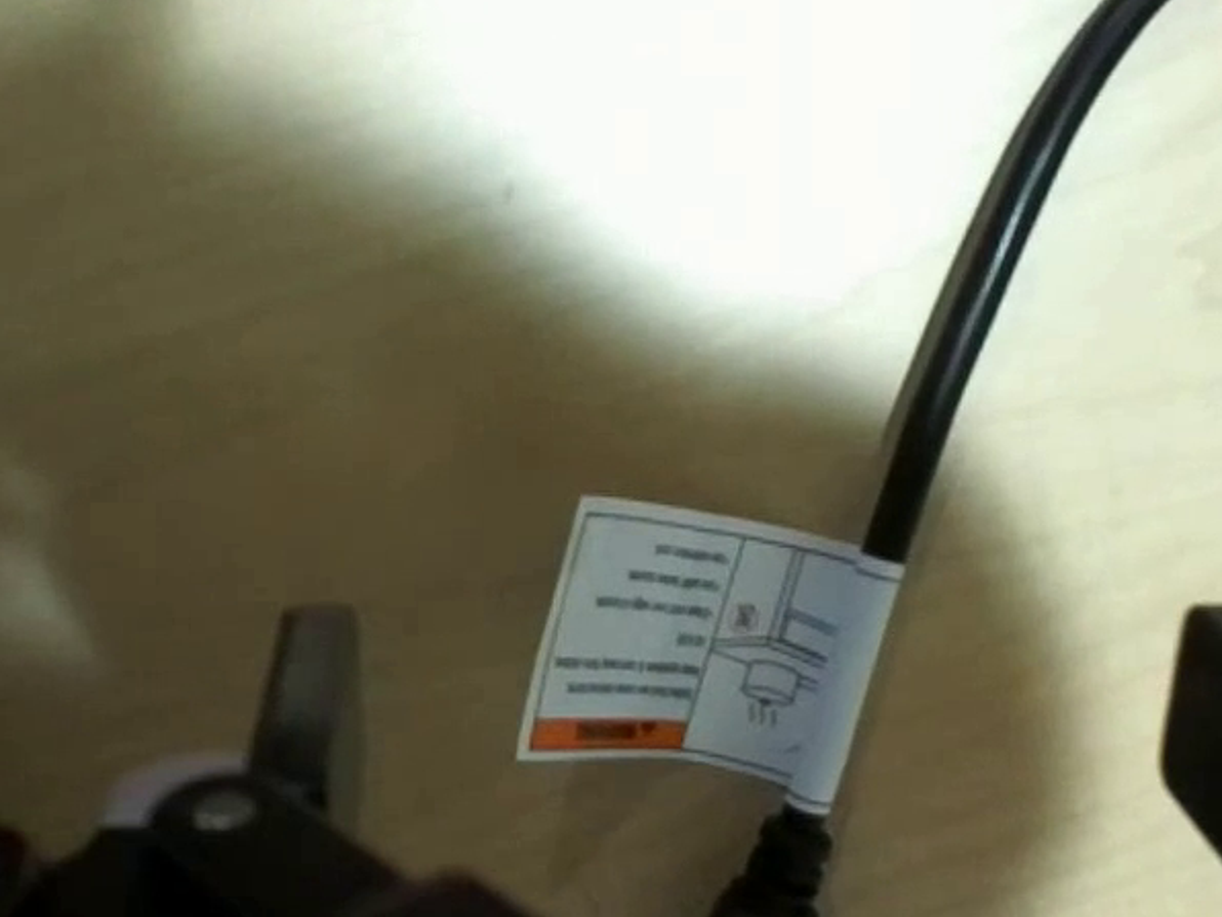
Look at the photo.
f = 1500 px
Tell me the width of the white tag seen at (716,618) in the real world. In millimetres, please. about 57 millimetres
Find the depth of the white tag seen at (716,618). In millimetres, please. about 267 millimetres
